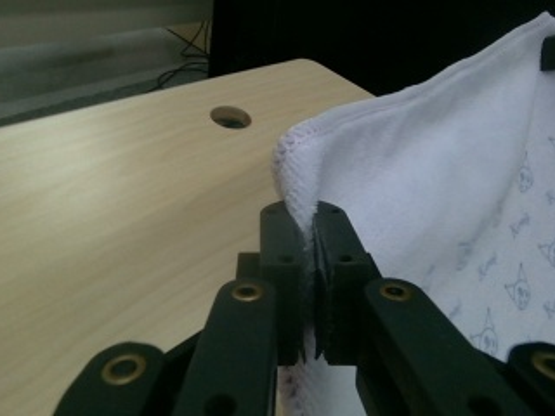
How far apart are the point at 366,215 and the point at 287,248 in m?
0.091

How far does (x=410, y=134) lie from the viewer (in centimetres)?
19.4

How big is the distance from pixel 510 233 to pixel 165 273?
0.235 meters

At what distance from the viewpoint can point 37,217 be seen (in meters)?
0.282

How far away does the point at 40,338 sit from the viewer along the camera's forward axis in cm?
22.2

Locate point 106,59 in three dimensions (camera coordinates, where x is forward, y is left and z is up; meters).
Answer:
(1.742, 0.808, 0.701)

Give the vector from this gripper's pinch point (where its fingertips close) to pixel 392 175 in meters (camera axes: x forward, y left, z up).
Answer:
(0.067, -0.049, 0.023)

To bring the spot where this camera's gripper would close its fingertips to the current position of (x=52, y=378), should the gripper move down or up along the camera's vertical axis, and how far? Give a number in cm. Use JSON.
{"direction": "down", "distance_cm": 9.0}

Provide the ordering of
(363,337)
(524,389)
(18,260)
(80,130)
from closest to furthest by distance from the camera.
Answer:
1. (524,389)
2. (363,337)
3. (18,260)
4. (80,130)

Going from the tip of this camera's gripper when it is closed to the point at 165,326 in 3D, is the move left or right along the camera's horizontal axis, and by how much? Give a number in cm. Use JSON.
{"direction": "left", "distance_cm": 8.0}

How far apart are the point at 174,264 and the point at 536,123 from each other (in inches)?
11.04

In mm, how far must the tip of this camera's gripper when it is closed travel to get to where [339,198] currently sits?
51

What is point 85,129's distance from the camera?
36.9 cm

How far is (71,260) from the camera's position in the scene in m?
0.263

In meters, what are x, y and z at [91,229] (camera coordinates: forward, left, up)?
(0.286, 0.145, -0.017)

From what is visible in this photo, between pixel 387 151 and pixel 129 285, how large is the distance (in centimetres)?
19.4

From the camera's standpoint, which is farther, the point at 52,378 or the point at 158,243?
the point at 158,243

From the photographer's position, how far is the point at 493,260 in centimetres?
22.8

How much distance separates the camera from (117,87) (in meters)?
1.617

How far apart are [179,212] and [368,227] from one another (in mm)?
197

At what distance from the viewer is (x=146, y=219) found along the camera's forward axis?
307 mm

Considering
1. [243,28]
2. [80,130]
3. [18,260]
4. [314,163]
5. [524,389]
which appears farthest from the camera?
[243,28]

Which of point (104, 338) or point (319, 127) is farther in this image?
point (104, 338)

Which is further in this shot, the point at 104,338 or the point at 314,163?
the point at 104,338

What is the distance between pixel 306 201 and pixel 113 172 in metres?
0.275

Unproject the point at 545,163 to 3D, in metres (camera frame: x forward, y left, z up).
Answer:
(0.268, -0.187, 0.031)

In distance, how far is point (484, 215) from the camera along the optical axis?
223 millimetres
